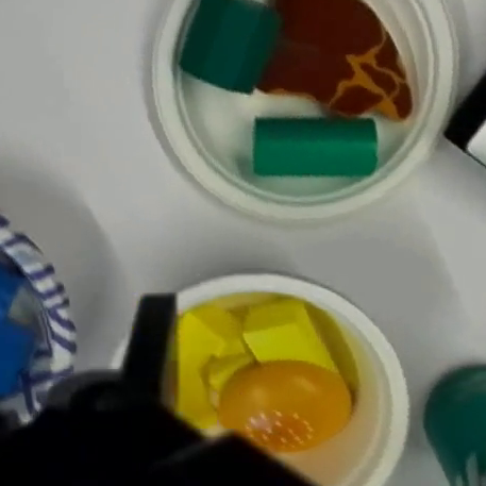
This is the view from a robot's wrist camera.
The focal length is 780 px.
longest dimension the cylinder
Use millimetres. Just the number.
64
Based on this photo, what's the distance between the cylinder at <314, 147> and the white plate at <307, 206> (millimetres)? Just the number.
37
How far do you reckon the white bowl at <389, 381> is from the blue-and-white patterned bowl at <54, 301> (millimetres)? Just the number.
174
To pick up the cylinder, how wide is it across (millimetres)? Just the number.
30
